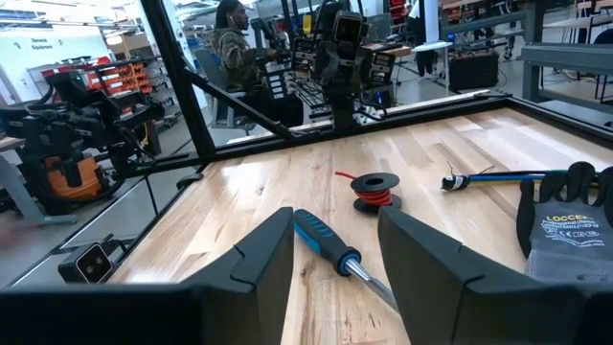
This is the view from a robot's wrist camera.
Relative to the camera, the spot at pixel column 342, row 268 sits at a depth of 32.4 centimeters.
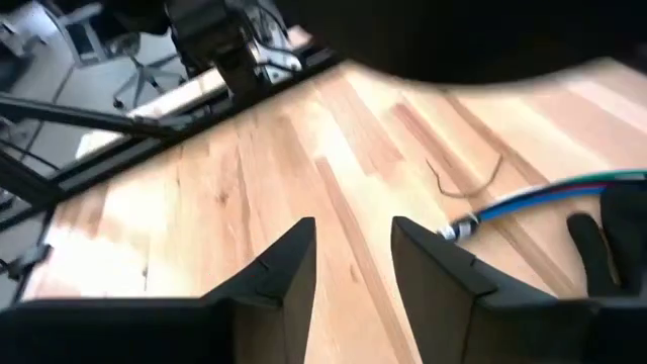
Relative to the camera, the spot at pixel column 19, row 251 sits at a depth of 47.0 centimeters.
